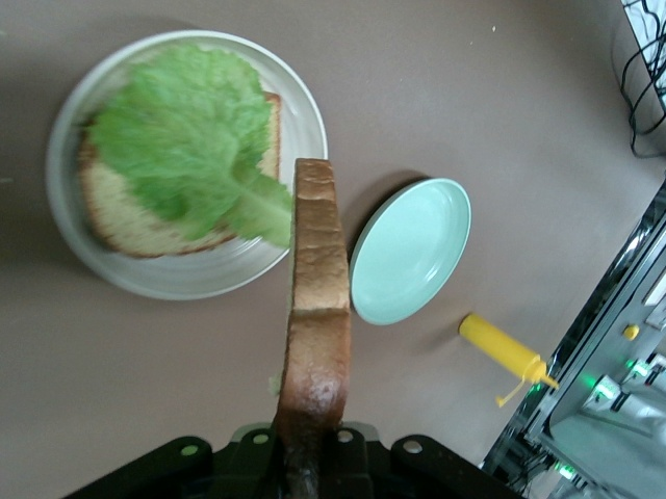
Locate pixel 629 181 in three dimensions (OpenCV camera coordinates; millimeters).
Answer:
(697, -173, 952)

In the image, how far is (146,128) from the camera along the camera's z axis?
0.831 feet

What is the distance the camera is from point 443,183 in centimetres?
47.0

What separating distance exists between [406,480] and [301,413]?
0.105 feet

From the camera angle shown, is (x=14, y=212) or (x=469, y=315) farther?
(x=469, y=315)

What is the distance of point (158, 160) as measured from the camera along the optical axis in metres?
0.265

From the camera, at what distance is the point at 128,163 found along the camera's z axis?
10.15 inches

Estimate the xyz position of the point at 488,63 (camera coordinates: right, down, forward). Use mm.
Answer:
(174, -217, 456)

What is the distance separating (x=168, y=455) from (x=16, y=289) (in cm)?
24.3

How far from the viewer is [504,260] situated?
2.389 ft

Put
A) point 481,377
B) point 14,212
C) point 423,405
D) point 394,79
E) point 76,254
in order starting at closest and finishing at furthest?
1. point 14,212
2. point 76,254
3. point 394,79
4. point 423,405
5. point 481,377

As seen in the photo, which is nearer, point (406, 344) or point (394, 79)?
point (394, 79)

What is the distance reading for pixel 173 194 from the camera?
0.282 m

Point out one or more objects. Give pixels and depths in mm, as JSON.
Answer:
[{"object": "mint-green plate", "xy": [411, 250], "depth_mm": 527}]

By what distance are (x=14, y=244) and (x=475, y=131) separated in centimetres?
47.5

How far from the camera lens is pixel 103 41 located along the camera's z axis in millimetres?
242

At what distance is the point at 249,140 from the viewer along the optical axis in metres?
0.304

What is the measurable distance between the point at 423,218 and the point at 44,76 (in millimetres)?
395
